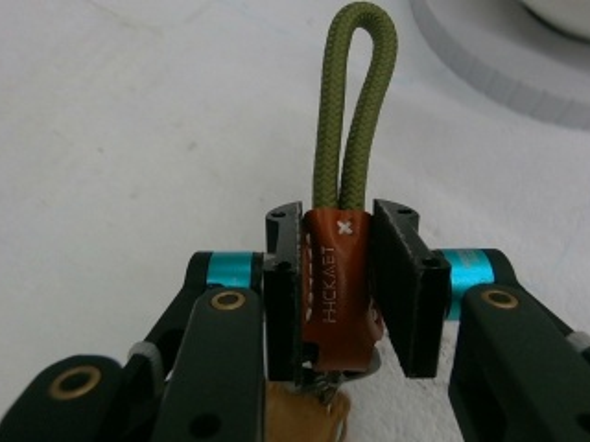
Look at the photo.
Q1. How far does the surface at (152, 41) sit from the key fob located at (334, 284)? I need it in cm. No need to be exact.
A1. 18 cm.

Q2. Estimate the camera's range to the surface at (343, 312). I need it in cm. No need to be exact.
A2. 9 cm.

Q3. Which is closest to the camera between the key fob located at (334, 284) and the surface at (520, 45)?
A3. The key fob located at (334, 284).

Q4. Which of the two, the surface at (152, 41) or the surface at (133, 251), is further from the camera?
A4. The surface at (152, 41).

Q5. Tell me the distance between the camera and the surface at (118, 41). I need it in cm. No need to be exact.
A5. 21 cm.

